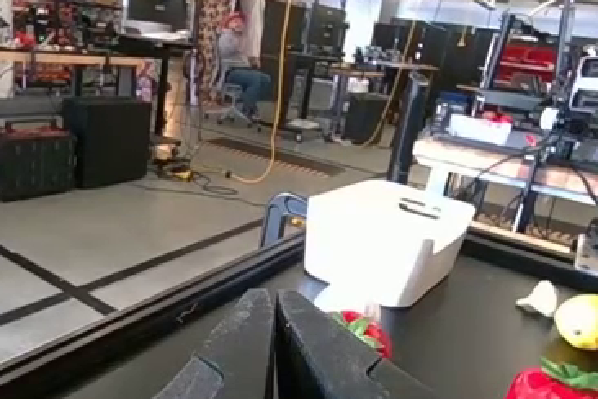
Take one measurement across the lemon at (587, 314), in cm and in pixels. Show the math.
Real size: about 5.1 cm
Endpoints: (587, 295), (587, 349)
Size in the image = 349 - 295 = 54 px
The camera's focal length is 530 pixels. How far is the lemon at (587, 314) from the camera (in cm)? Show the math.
Depth = focal length * real size / size in the image = 530 * 5.1 / 54 = 50.1 cm
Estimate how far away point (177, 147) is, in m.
4.495
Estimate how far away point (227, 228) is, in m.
3.275
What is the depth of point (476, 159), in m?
1.691
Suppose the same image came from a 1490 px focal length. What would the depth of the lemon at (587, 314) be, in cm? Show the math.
Depth = focal length * real size / size in the image = 1490 * 5.1 / 54 = 140.7 cm
